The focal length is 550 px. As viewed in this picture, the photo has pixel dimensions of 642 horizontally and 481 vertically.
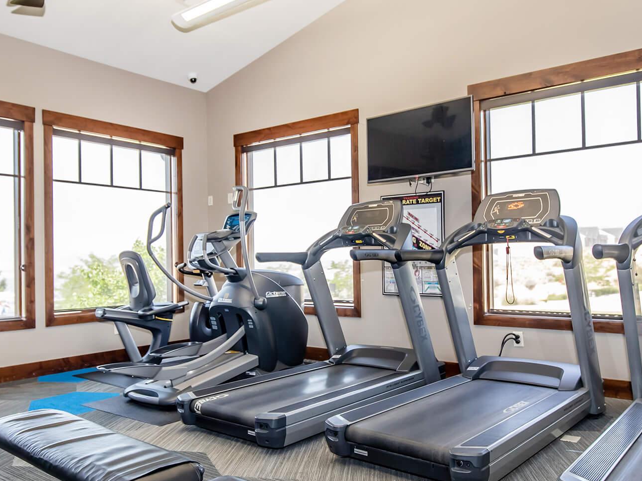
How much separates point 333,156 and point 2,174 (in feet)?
11.6

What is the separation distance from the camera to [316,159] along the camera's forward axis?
21.3ft

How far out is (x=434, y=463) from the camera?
9.39ft

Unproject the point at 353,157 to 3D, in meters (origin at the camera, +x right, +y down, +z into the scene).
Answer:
(0.33, -0.90, 6.08)

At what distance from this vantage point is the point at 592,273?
16.3 ft

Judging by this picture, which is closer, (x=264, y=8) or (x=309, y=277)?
(x=309, y=277)

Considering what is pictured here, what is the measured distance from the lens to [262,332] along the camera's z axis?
4922 mm

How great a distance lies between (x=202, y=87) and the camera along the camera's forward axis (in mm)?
7272

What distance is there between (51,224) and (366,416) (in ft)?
13.3

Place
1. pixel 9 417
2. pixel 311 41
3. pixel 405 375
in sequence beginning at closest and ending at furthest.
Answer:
pixel 9 417, pixel 405 375, pixel 311 41

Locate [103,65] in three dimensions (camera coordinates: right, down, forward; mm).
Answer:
(-2526, -2025, 6221)

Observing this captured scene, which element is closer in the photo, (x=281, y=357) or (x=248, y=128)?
(x=281, y=357)

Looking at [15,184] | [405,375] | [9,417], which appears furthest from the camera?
[15,184]

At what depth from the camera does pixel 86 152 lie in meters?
6.09

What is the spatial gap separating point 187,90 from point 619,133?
497cm

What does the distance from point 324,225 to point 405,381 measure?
247 cm

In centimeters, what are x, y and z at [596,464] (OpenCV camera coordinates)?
(125, 103, 261)

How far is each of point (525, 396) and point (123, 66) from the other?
17.9 ft

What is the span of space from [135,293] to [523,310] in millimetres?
3679

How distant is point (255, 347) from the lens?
4.97 m

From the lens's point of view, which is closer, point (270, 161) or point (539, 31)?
point (539, 31)

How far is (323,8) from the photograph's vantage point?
6303mm

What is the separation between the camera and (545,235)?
3.85 meters
